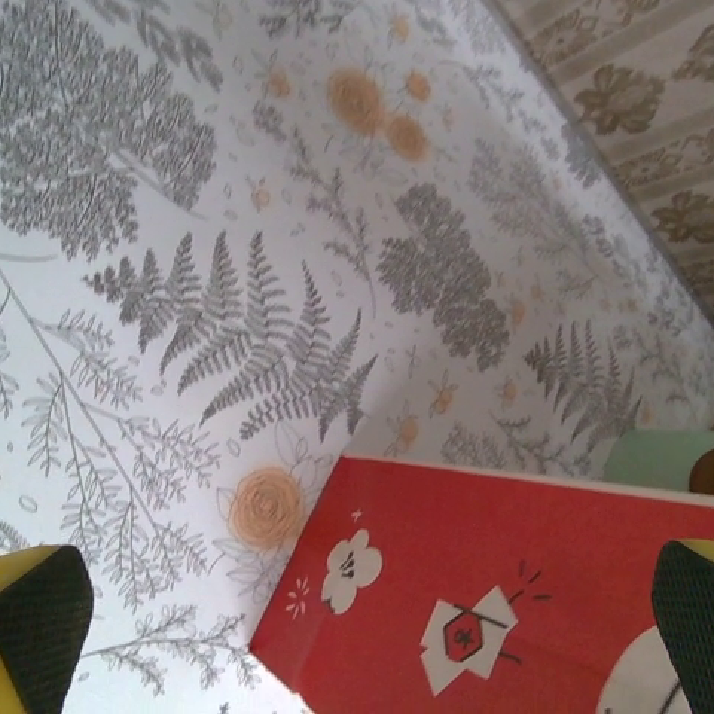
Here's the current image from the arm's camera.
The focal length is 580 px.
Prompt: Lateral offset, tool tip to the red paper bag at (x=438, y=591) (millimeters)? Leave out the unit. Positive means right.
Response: +27

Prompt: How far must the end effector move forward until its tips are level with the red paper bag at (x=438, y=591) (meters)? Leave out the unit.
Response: 0.085

